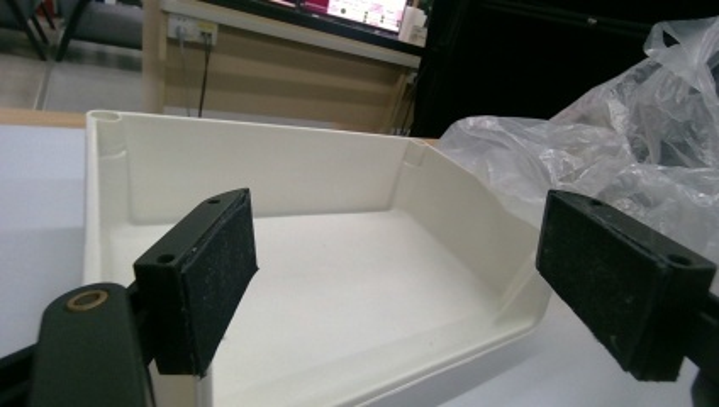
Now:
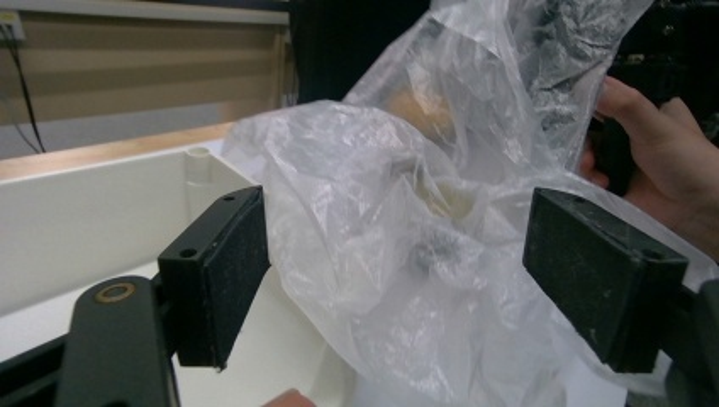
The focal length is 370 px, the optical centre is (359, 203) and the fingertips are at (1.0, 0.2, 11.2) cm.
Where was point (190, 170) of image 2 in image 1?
[409, 153]
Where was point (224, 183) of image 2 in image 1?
[431, 168]
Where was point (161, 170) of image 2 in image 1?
[385, 148]
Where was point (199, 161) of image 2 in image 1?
[417, 149]
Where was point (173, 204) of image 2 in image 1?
[385, 176]
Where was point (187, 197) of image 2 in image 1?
[399, 173]
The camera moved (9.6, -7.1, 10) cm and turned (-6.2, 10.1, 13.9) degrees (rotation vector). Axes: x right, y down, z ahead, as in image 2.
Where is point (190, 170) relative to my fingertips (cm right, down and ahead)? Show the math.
In image 1: (409, 153)
Lens distortion: small
Corrected for the turn = (409, 153) rotated by (6.2, -10.1, -13.9) degrees = (326, 109)
Shift in x = 326 - 190 = 136 px
Pixels from centre = 326 - 359 = -33 px
Depth = (focal length * move right - pixels from centre * move ahead) / shift = (370 * 9.6 - (-33) * 10) / 136 = (3552 - (-330)) / 136 = 3882 / 136 = 28.5 cm
Right of the camera = (x - centre x) * depth / focal length = (190 - 359) * 28.5 / 370 = -13.0 cm
Down from the camera = (y - centre y) * depth / focal length = (170 - 203) * 28.5 / 370 = -2.5 cm
From the fingertips = (right, down, depth) - fingertips = (-13.0, -2.5, 28.5) - (1.0, 0.2, 11.2) = (-14.0, -2.7, 17.3) cm
Is that point where the fingertips would close? no
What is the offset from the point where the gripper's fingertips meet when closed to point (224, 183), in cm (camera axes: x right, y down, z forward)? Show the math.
In image 1: (431, 168)
Lens distortion: small
Corrected for the turn = (431, 168) rotated by (6.2, -10.1, -13.9) degrees = (351, 120)
Shift in x = 351 - 224 = 127 px
Pixels from centre = 351 - 359 = -8 px
Depth = (focal length * move right - pixels from centre * move ahead) / shift = (370 * 9.6 - (-8) * 10) / 127 = (3552 - (-80)) / 127 = 3632 / 127 = 28.6 cm
Right of the camera = (x - centre x) * depth / focal length = (224 - 359) * 28.6 / 370 = -10.4 cm
Down from the camera = (y - centre y) * depth / focal length = (183 - 203) * 28.6 / 370 = -1.5 cm
From the fingertips = (right, down, depth) - fingertips = (-10.4, -1.5, 28.6) - (1.0, 0.2, 11.2) = (-11.4, -1.7, 17.4) cm
Is that point where the fingertips would close? no
